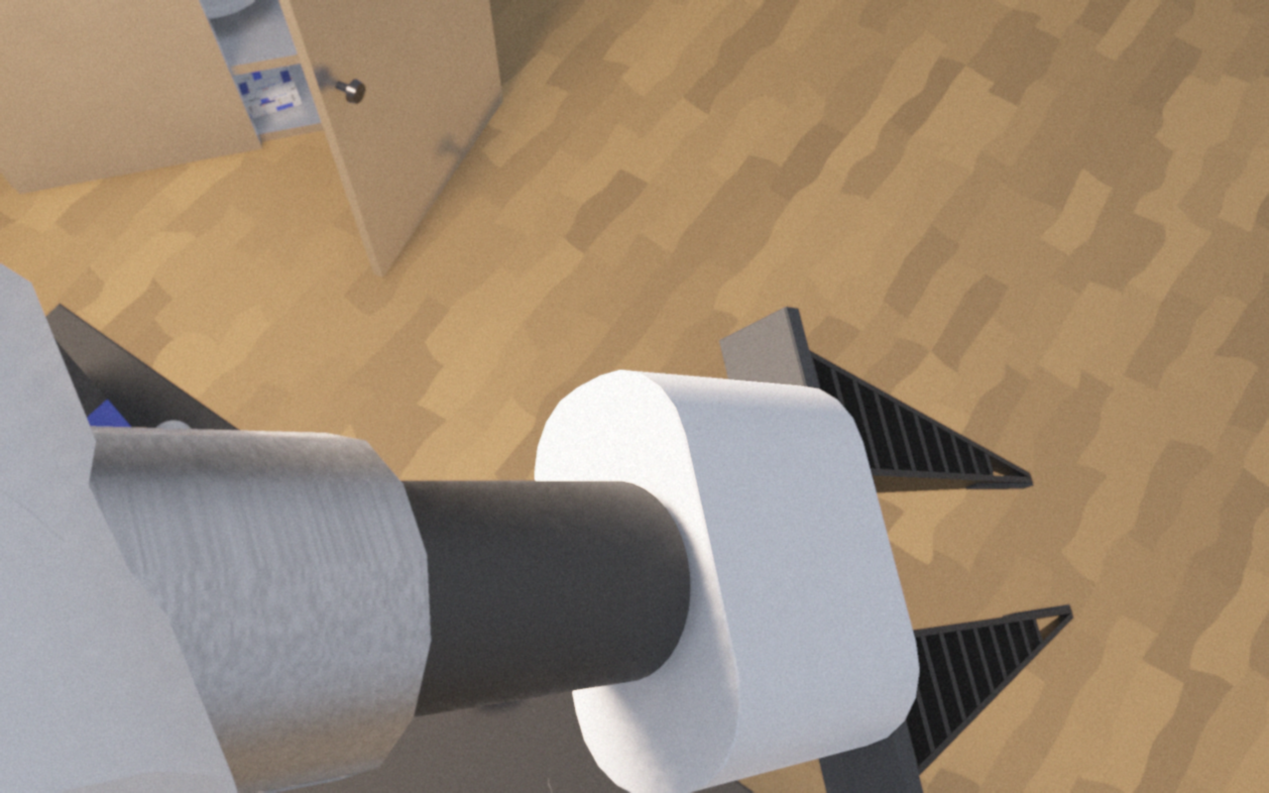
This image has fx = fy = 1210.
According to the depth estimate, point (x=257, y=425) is 1.56 m from the camera.
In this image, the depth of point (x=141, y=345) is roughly 1.61 m.
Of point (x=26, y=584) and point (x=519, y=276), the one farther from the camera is point (x=519, y=276).
